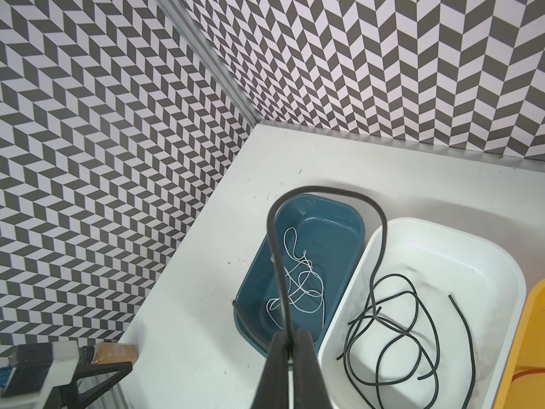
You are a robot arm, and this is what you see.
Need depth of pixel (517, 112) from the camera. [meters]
Approx. 0.300 m
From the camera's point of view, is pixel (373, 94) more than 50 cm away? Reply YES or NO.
NO
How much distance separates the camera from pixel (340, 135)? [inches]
Approx. 20.9 in
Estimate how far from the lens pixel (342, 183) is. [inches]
Approx. 18.9 in
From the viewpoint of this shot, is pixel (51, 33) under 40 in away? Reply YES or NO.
YES
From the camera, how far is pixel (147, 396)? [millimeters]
Approx. 486 mm
